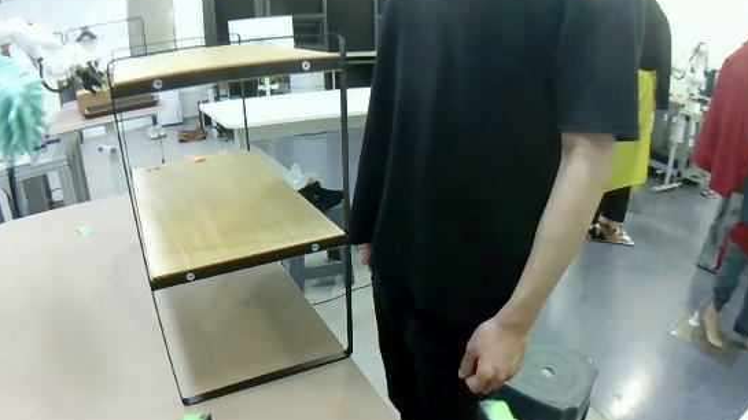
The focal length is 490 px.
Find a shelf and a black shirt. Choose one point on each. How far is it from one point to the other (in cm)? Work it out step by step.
Shelf: at (232, 217), depth: about 56.1 cm
Black shirt: at (492, 115), depth: about 53.3 cm
Gap in the image plane: about 32.4 cm
Depth gap = 56.1 - 53.3 = 2.8 cm
Total distance = sqrt(gap in the image plane^2 + depth gap^2) = sqrt(32.4^2 + 2.8^2) = 32.5 cm
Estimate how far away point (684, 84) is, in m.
3.55
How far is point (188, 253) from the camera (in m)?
0.49
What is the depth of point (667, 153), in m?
3.60
